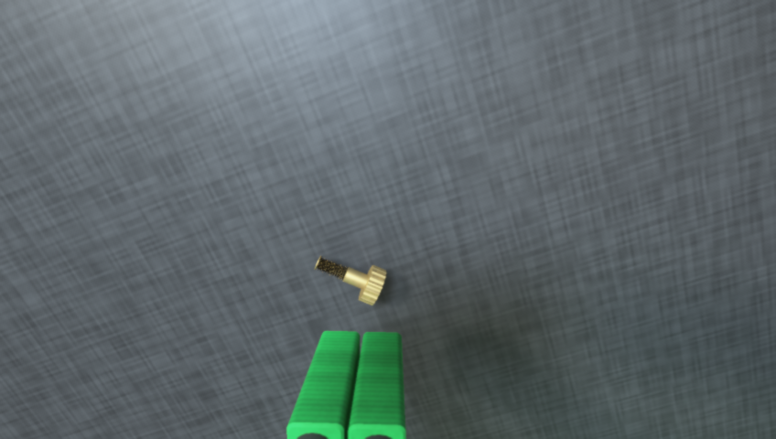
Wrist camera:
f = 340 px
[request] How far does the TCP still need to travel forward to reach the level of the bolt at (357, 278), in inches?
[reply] 1.6 inches
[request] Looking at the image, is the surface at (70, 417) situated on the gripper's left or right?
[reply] Left
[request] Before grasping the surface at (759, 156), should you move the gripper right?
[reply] Yes
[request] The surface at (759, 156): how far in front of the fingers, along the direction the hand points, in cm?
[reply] 4.9 centimetres
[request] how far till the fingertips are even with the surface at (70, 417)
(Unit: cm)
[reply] 5.2 centimetres
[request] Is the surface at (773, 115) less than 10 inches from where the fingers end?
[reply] Yes
